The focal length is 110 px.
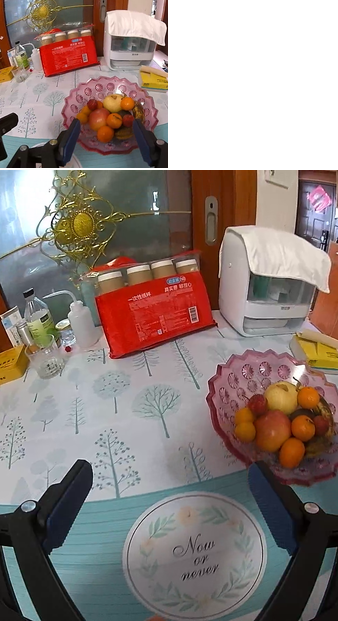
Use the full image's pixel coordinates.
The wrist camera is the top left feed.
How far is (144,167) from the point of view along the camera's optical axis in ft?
0.640

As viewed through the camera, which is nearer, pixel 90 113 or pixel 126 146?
pixel 126 146

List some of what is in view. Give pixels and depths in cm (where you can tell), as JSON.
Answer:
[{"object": "pink glass fruit bowl", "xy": [99, 85]}, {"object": "yellow pear", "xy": [112, 103], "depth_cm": 31.3}, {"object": "dark banana", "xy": [137, 110], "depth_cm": 27.7}, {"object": "red apple", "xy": [98, 118], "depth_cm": 27.5}]

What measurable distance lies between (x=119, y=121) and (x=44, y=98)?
322mm

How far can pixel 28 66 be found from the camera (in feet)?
2.127

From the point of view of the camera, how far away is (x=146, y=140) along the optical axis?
2.62 inches

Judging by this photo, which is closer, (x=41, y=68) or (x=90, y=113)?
(x=90, y=113)

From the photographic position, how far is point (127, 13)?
0.379 m

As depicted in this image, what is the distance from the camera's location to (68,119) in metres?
0.281

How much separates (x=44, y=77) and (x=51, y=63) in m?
0.092

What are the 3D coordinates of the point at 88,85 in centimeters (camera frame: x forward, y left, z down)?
(38.7, -1.6, 0.4)

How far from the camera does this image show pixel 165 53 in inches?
94.62

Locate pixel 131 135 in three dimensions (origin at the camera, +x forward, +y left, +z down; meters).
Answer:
(0.232, -0.115, 0.130)

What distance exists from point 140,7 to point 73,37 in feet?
1.404

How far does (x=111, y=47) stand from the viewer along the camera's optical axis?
1.490 ft

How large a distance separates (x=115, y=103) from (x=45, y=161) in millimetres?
281

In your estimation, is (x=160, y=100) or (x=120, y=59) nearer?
(x=160, y=100)

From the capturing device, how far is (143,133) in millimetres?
77
